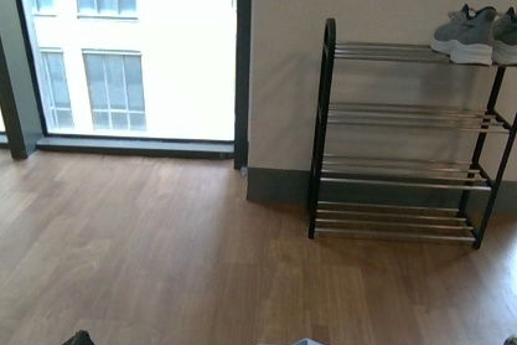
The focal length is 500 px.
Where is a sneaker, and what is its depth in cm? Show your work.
Position in the image: (465, 39)
Endpoints: (434, 31), (492, 36)
Size in the image = sqrt((492 - 434)^2 + (36 - 31)^2) = 58 px
True size ≈ 12.9 cm
Depth = focal length * true size / size in the image = 500 * 12.9 / 58 = 111.2 cm
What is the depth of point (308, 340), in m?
0.853
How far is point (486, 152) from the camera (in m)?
1.300
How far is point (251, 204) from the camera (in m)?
1.396
